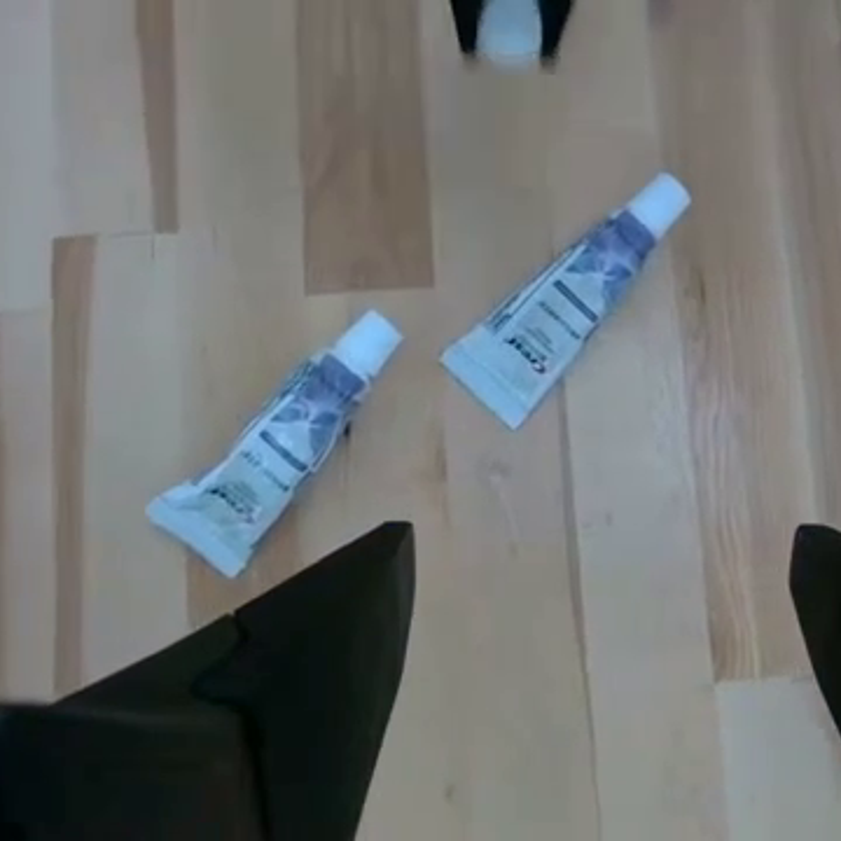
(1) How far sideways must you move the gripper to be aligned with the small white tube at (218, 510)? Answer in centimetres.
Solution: Should be 11.3 centimetres left.
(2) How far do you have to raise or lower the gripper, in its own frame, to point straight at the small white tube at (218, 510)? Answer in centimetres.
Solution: Move 5.7 centimetres down.
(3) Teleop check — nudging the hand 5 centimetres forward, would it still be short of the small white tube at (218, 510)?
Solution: yep
